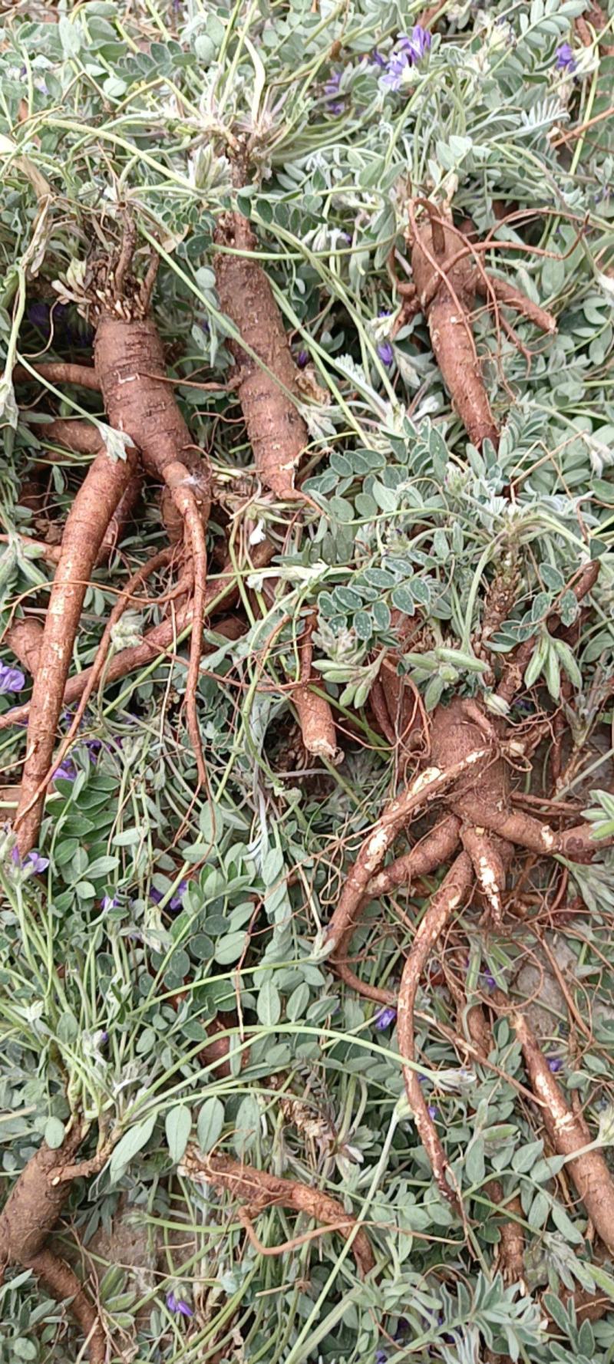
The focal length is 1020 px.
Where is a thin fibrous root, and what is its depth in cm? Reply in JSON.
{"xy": [408, 1000], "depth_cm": 26.5}
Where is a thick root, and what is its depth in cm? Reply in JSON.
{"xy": [64, 627], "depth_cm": 28.4}
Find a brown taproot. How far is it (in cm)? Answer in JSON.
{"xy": [156, 427], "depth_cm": 29.8}
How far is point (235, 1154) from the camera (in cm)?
27.4
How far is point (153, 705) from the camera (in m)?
0.300
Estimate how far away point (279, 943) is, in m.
0.271
